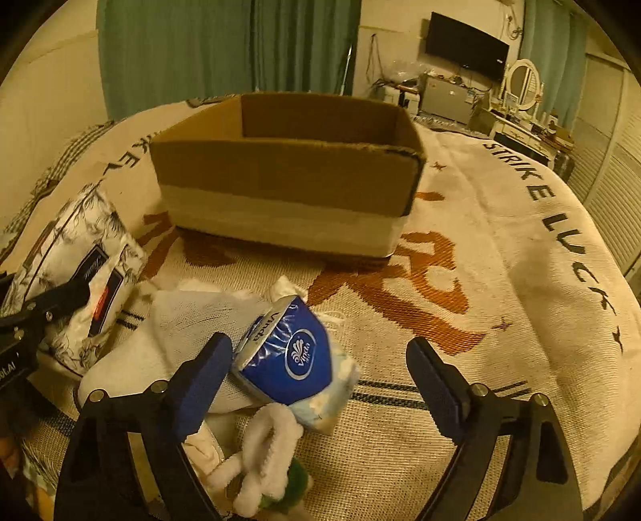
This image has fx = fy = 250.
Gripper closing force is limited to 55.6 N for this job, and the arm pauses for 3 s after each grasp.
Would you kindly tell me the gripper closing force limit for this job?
55.6 N
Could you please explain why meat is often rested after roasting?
Resting lets the juices settle back through the meat, so less is lost when it is carved.
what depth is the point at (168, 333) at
The point at (168, 333) appears at a camera distance of 10.2 cm.
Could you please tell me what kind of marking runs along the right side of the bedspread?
Dark printed lettering
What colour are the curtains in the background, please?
Teal green
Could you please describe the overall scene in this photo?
Two black grippers reach over a bed covered with a printed blanket, where an open cardboard box sits near some soft items and packets. In the background there are curtains, a wall-mounted screen and a small table with a mirror.
